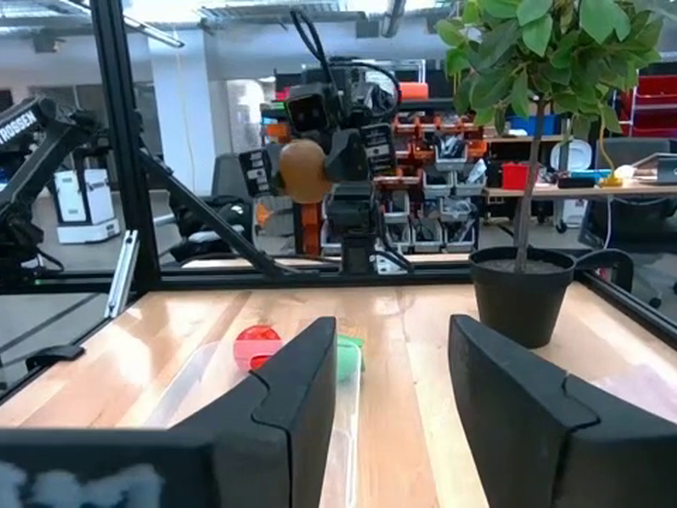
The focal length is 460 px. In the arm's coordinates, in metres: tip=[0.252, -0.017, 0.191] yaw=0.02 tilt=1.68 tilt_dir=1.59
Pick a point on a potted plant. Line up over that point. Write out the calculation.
Potted plant: pixel (540, 54)
Where the gripper would land: below the picture
Gap right in the picture: about 0.146 m
Gap up in the picture: about 0.287 m
Picture right, in the arm's axes = (cos(yaw), sin(yaw)) = (cos(0.02), sin(0.02)) = (1.000, 0.020)
Picture up, in the arm's axes = (-sin(yaw), cos(yaw)) = (-0.020, 1.000)
Move = gap right * picture right + gap up * picture up = 0.146 * (1.000, 0.020) + 0.287 * (-0.020, 1.000) = (0.140, 0.290) m
New position = tip + move = (0.252, -0.017) + (0.140, 0.290) = (0.392, 0.273) m
Length of the move = sqrt(0.140^2 + 0.290^2) = 0.322 m
Lined up before the move (within 0.02 m)? 0.322 >= 0.02, so no
